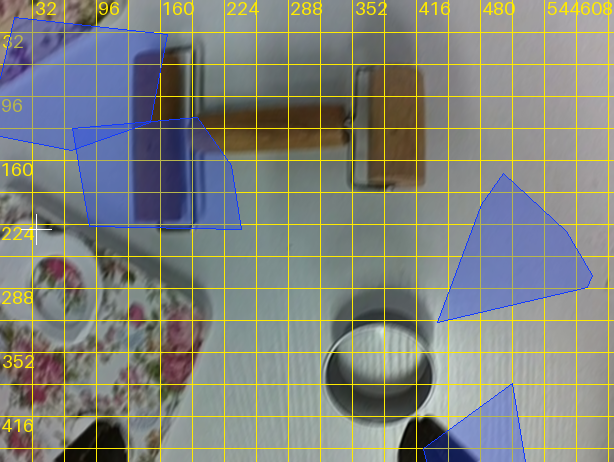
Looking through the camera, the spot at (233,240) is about 276 millimeters away.
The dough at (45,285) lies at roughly 310 millimeters from the camera.
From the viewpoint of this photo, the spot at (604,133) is 222 millimeters away.
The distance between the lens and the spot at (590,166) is 226 millimeters.
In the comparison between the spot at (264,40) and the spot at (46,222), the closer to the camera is the spot at (264,40).
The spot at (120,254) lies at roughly 294 millimeters from the camera.
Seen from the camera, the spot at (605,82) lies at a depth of 218 millimeters.
